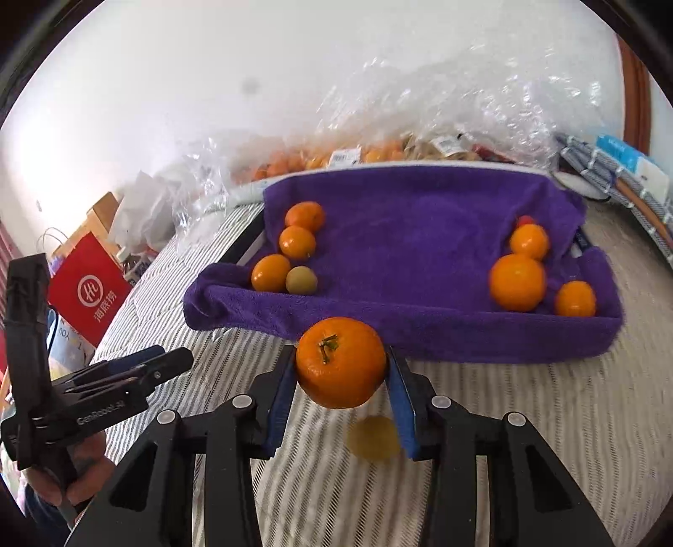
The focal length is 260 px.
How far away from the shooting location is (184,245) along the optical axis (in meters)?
0.318

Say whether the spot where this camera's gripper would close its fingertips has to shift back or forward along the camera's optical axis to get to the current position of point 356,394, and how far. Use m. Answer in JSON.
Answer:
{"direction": "back", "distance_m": 0.027}

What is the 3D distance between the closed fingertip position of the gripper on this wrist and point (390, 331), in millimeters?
33

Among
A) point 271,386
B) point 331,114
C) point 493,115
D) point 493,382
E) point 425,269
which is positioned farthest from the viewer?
point 331,114

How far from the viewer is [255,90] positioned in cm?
37.3

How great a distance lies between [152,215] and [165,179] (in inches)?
7.02

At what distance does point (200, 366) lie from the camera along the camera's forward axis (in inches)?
7.49

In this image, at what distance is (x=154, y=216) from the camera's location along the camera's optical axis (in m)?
0.457

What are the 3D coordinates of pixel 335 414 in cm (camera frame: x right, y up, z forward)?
(-0.4, -7.7, 14.2)

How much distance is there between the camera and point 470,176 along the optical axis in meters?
0.246

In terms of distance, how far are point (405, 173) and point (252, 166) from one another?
24.4 centimetres

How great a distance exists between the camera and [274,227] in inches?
10.91

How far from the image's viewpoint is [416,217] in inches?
9.70

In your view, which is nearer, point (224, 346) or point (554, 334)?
point (554, 334)

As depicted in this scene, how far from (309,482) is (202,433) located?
84 mm

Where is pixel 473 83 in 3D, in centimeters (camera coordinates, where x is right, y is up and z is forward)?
(19.6, 30.0, 25.8)

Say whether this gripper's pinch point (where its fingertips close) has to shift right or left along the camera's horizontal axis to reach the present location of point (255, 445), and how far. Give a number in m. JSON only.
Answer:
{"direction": "left", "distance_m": 0.026}

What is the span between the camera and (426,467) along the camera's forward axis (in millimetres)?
108

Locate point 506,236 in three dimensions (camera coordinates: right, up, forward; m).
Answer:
(0.144, 0.044, 0.191)

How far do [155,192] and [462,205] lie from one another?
59.3 centimetres

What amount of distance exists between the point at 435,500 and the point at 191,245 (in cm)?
41.8

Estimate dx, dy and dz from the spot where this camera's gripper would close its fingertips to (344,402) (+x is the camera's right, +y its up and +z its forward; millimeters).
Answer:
(0, -13, -26)

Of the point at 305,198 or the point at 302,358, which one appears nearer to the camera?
the point at 302,358

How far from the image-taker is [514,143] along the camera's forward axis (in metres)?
0.241

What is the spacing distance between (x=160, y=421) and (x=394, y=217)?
25.4 cm

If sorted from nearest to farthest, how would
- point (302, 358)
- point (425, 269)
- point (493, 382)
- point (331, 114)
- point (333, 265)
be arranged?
point (302, 358) < point (493, 382) < point (425, 269) < point (333, 265) < point (331, 114)

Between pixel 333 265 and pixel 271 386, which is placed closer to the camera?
pixel 271 386
